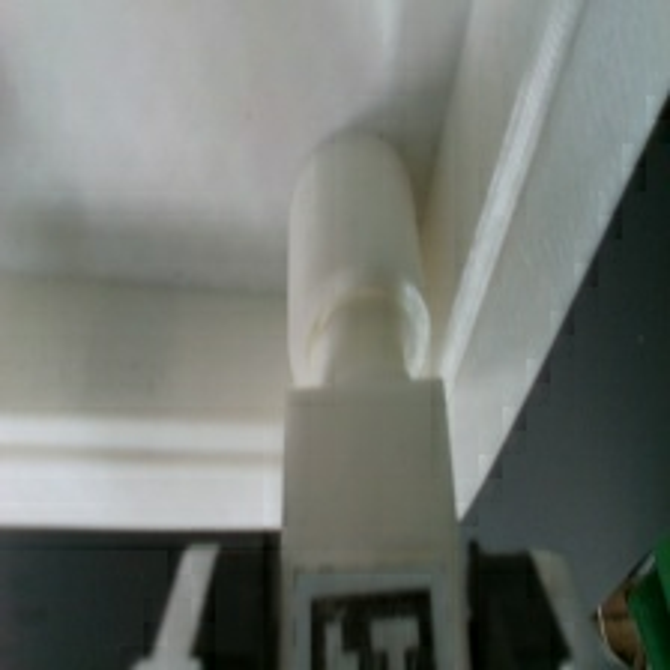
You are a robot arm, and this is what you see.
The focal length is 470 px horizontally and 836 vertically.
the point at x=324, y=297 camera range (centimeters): 10.1
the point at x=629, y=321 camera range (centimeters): 16.3
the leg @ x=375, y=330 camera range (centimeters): 8.6
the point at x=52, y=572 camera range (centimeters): 20.9
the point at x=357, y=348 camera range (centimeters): 8.3
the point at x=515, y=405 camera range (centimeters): 12.8
